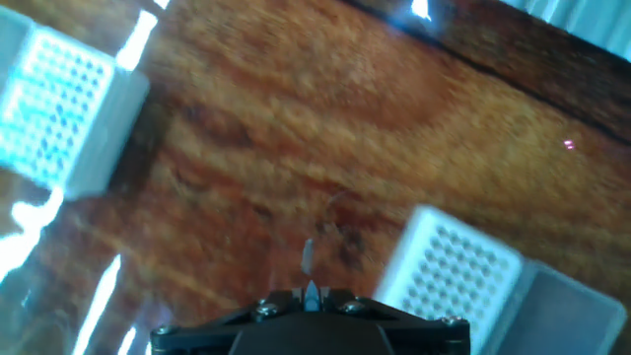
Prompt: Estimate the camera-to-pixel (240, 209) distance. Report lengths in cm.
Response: 42.6 centimeters

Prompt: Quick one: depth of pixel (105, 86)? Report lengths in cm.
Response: 37.7 centimeters

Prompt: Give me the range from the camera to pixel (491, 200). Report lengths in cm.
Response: 40.9 centimeters

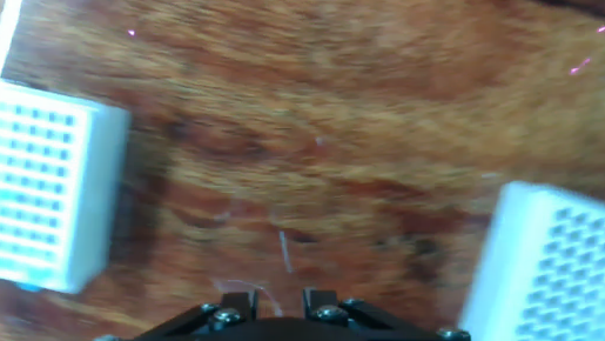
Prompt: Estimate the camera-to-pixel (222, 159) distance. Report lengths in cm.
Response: 37.8 centimeters

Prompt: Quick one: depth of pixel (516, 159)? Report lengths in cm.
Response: 37.9 centimeters

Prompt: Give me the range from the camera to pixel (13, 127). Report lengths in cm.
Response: 31.8 centimeters

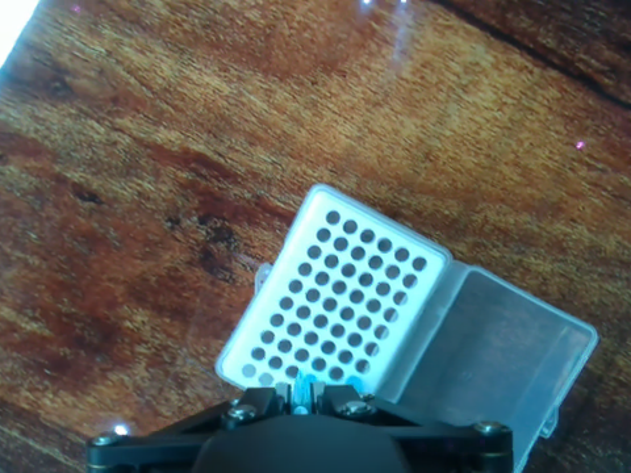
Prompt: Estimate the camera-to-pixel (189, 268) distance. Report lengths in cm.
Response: 37.7 centimeters

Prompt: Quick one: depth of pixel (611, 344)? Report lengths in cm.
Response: 37.4 centimeters

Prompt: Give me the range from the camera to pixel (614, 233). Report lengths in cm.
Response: 37.0 centimeters

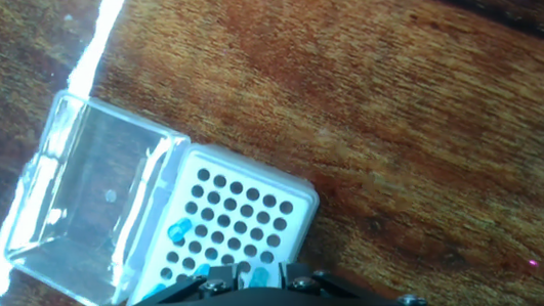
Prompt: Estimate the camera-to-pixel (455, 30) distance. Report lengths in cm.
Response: 31.0 centimeters

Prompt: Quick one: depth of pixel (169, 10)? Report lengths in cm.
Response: 32.4 centimeters

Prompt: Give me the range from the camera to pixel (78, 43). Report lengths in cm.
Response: 33.1 centimeters

